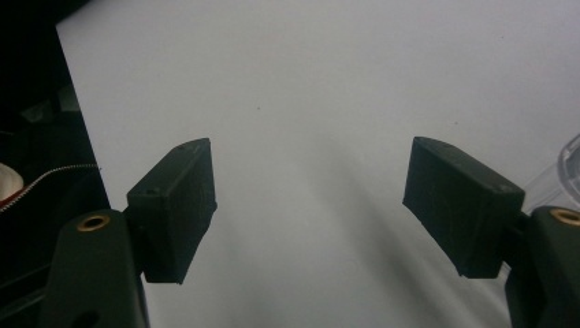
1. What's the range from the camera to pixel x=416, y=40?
177 millimetres
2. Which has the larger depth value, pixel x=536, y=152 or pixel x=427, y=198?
pixel x=536, y=152
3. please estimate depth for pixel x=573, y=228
63 millimetres
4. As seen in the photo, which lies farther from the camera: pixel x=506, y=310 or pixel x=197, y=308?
pixel x=197, y=308
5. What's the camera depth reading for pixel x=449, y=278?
122 millimetres
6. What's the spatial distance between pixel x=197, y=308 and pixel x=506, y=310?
133 millimetres
